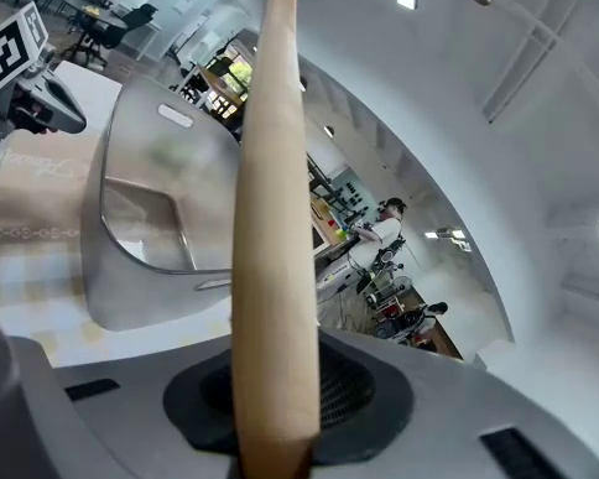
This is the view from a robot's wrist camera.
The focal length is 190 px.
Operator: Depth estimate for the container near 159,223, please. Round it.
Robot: ~33 cm
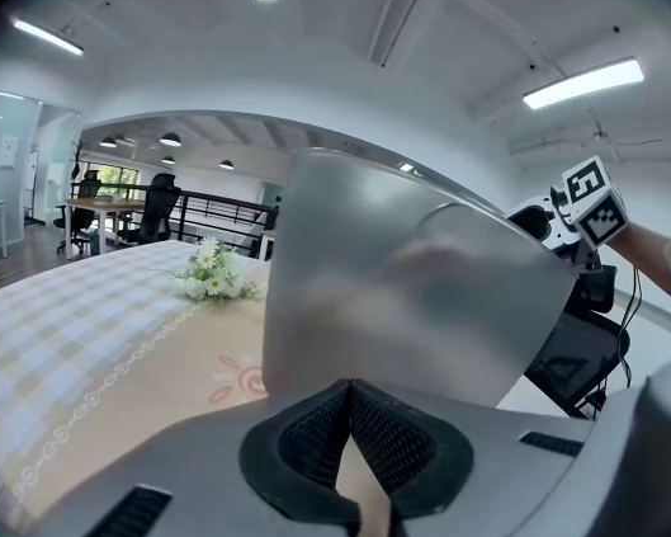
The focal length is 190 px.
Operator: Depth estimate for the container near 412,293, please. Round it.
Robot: ~14 cm
